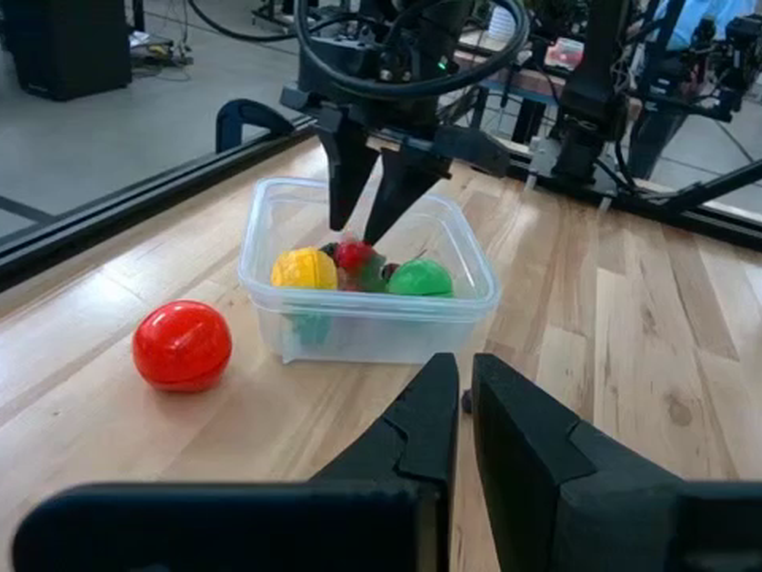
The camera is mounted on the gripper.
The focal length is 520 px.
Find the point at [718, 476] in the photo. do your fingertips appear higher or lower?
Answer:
higher
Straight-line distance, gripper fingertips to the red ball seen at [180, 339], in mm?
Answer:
about 222mm
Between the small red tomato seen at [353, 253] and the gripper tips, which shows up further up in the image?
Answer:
the small red tomato seen at [353, 253]
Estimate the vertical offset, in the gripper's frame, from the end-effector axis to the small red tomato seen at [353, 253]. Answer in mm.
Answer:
down by 45mm
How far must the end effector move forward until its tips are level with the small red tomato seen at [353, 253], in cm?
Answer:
about 26.0cm
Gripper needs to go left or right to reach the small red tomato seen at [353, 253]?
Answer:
left
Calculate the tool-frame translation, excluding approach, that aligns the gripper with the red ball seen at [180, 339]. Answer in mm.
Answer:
left by 145mm; down by 64mm
